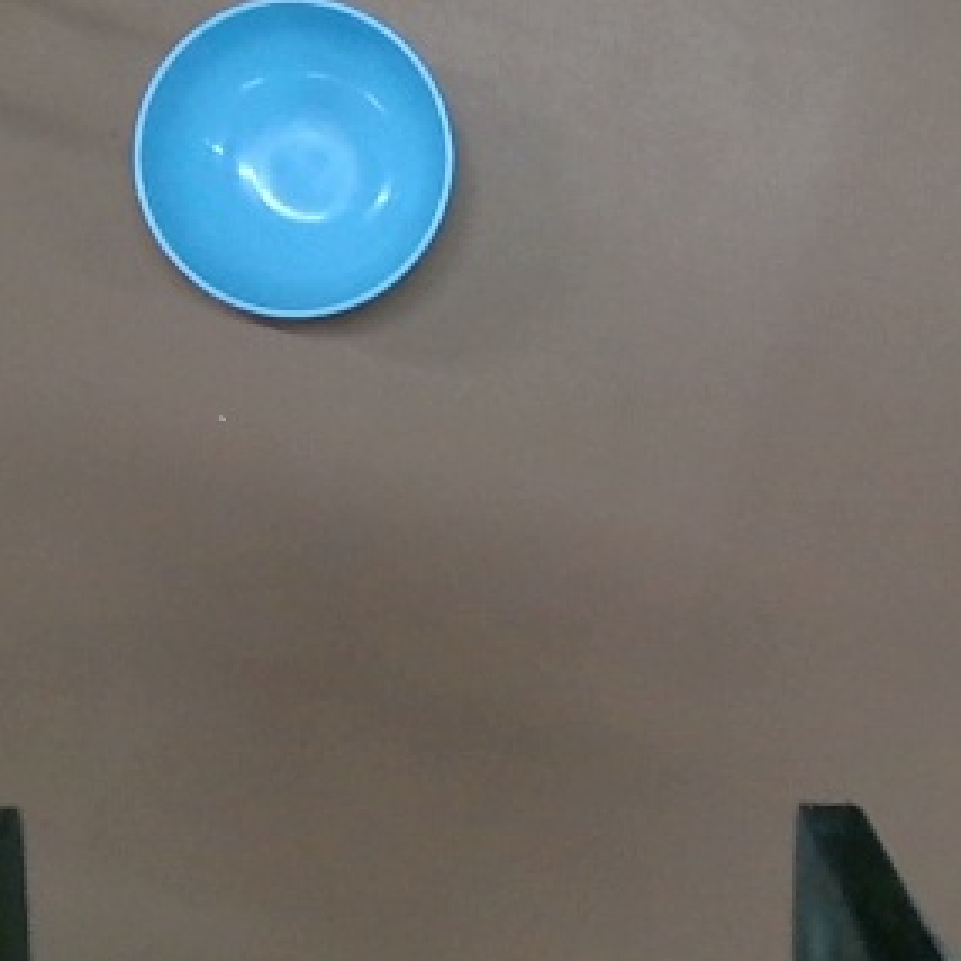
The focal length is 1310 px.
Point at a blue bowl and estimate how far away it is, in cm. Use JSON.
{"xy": [295, 156], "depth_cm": 58.7}
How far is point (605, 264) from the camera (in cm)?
60.5
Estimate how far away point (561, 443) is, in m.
0.61
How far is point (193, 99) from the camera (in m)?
0.56
